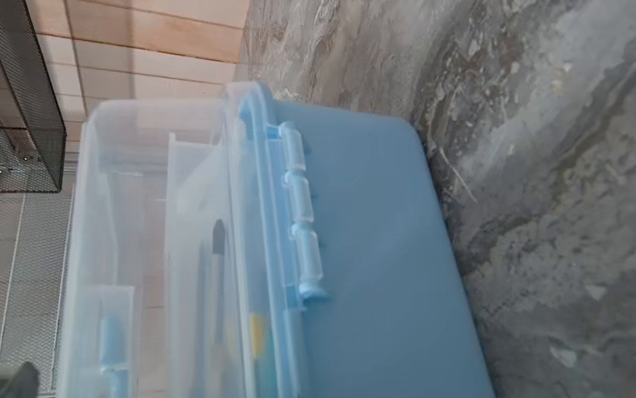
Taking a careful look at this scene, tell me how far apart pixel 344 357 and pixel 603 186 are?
7.6cm

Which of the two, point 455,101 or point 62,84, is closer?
point 455,101

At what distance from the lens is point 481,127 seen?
0.461 feet

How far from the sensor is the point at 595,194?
0.10 m

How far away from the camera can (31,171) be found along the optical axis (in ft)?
2.03

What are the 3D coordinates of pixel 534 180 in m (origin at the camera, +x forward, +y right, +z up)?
(0.121, 0.061, 0.005)

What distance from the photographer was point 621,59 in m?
0.10

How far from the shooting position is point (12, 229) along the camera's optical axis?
64.4 cm

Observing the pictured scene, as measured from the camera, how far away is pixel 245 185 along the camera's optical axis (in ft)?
0.42

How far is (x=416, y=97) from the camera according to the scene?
0.572 ft

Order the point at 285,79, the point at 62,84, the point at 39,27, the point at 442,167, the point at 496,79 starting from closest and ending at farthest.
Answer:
1. the point at 496,79
2. the point at 442,167
3. the point at 285,79
4. the point at 39,27
5. the point at 62,84

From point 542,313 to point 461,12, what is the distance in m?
0.10

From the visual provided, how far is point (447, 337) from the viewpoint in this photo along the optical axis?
0.424 ft

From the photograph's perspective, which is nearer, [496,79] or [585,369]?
[585,369]

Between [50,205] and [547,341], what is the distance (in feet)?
2.52

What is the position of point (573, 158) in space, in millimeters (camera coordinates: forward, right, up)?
(110, 65, 10)

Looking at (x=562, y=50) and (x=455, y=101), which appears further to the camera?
(x=455, y=101)

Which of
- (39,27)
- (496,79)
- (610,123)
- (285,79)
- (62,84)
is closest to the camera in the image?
(610,123)

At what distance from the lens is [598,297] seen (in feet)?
0.34

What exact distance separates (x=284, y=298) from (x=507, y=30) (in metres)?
0.10

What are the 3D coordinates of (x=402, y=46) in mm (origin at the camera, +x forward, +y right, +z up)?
(187, 36, 64)

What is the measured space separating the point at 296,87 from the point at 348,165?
7.87 inches

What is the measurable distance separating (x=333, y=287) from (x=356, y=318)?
0.01 m
